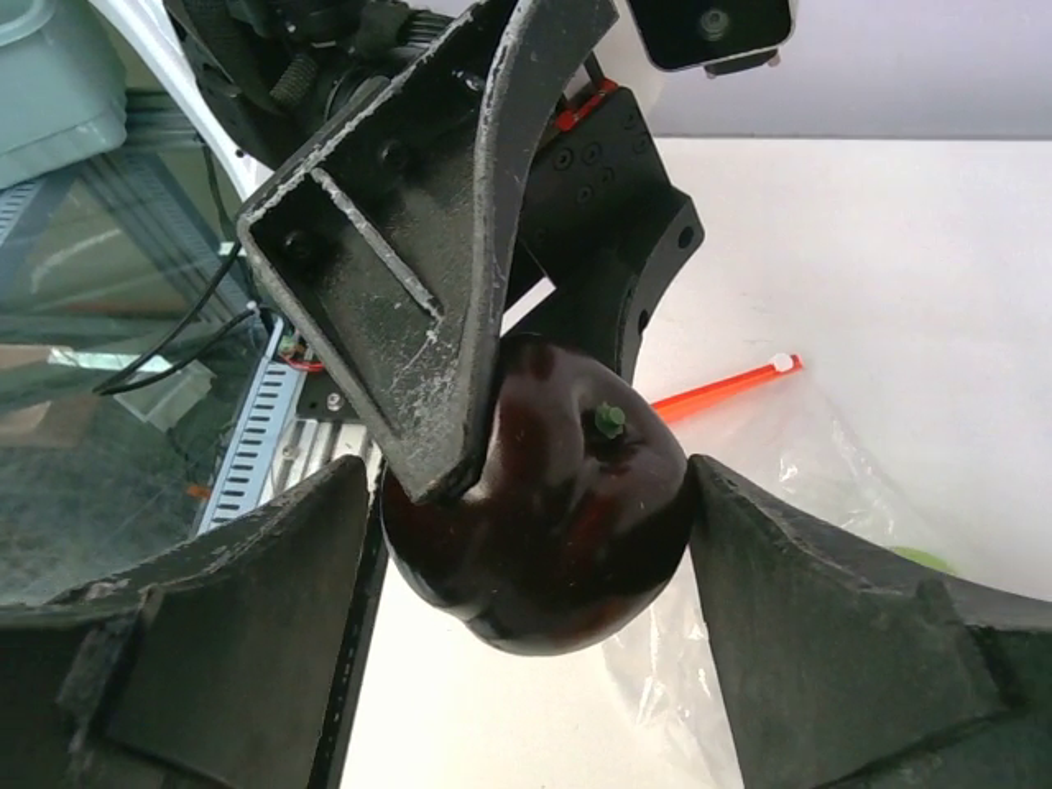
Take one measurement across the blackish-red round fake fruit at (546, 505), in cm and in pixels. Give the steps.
Actual size ≈ 5.8 cm
Edge pixels: (453, 613), (640, 397)
Size in the image = √((640 − 453)² + (613 − 397)²) = 286 px
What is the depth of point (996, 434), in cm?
46.6
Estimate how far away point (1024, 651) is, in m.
0.048
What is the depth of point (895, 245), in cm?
56.2
